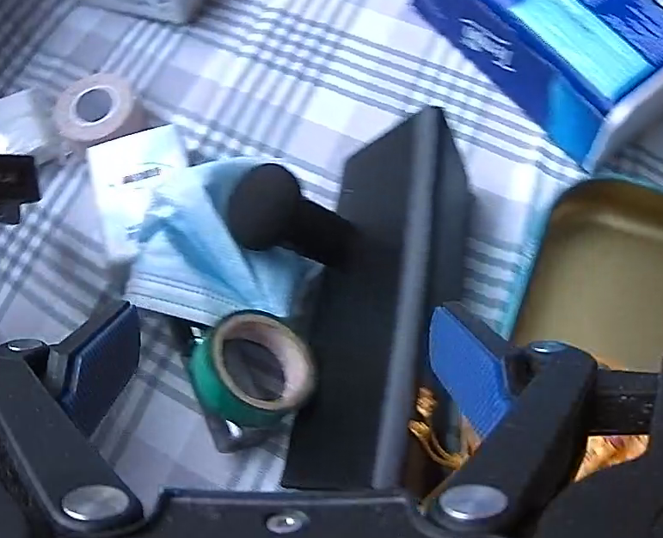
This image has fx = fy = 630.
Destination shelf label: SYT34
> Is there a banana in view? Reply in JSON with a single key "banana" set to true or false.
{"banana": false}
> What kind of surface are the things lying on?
A grey and white checked cloth
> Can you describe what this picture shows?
A gripper with blue pads reaches over a checked cloth holding a black box-like object, a roll of green tape, a light blue face mask and other small items.
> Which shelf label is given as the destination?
SYT34
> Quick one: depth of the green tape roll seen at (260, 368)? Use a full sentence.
The z-distance from the camera to the green tape roll seen at (260, 368) is 267 mm.
